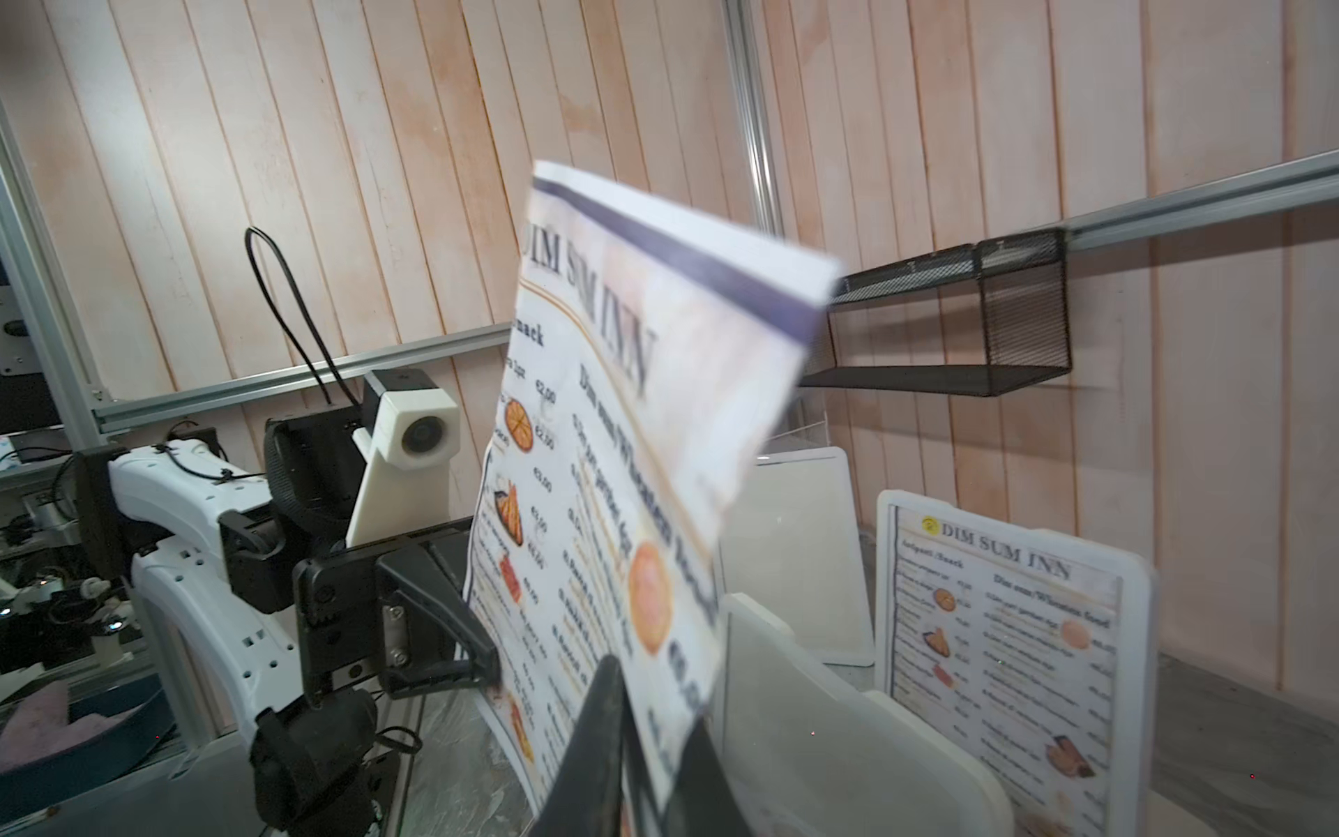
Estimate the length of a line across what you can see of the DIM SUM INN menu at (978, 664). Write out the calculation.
Real size ~ 17.8 cm
Opposite edges: (878, 662), (1153, 669)
Size in the image = sqrt((1153 - 878)**2 + (669 - 662)**2) = 275 px
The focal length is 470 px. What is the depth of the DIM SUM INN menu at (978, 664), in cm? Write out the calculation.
Depth = focal length * real size / size in the image = 470 * 17.8 / 275 = 30.4 cm
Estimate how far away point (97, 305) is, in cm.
58.2
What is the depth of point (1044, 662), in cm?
27.7
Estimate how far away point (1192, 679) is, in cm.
40.7
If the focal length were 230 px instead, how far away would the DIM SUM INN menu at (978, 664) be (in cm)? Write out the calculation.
Depth = focal length * real size / size in the image = 230 * 17.8 / 275 = 14.9 cm
